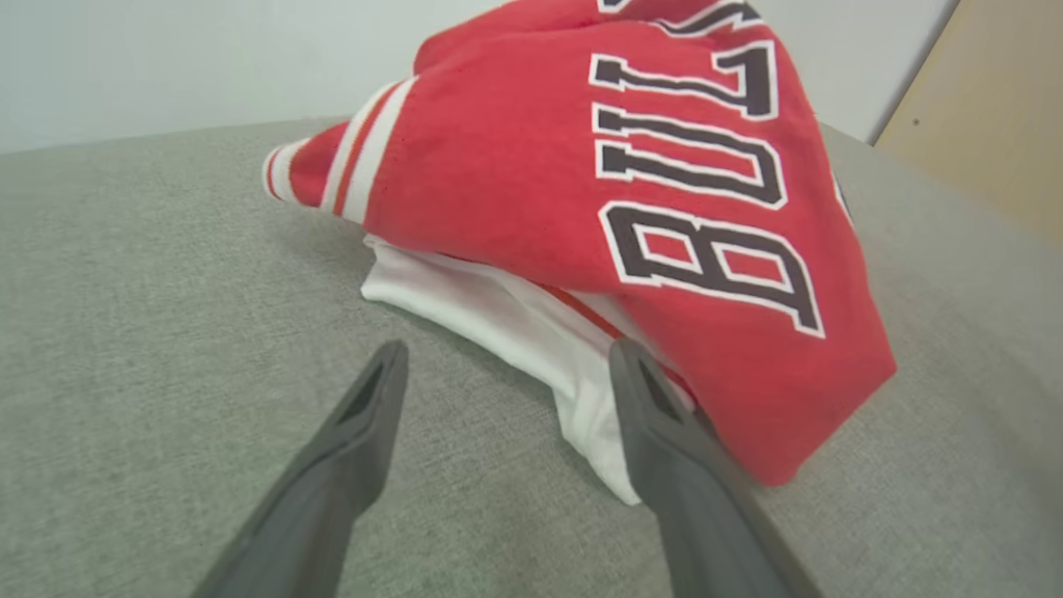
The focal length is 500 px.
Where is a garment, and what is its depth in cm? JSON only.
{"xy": [605, 187], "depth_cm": 14.2}
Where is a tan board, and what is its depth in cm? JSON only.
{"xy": [1051, 104], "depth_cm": 82.3}
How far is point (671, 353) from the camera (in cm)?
14.2
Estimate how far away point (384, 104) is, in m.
0.161
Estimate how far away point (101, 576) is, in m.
0.114
